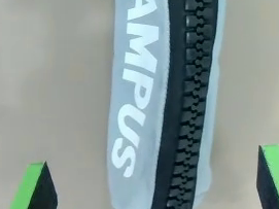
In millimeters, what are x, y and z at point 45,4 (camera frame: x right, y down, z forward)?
(-68, -72, 258)

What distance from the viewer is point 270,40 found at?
0.904 ft

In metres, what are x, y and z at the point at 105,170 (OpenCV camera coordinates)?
(-0.027, 0.054, 0.303)

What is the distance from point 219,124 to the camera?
294 millimetres

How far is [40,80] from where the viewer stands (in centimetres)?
27.5

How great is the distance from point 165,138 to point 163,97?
0.072ft

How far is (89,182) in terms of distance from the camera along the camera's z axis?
1.001ft

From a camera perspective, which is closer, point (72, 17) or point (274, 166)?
point (274, 166)

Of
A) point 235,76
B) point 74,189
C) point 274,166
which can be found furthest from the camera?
point 74,189

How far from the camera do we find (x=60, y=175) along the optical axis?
0.301m

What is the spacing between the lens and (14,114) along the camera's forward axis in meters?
0.283

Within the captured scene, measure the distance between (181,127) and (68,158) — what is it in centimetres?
13.6

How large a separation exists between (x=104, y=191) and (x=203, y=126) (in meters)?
0.139

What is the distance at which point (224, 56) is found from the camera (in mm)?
277

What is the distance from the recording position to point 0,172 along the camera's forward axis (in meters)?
0.298

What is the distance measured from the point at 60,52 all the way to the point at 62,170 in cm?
9.8

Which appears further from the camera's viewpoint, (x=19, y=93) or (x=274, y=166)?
(x=19, y=93)
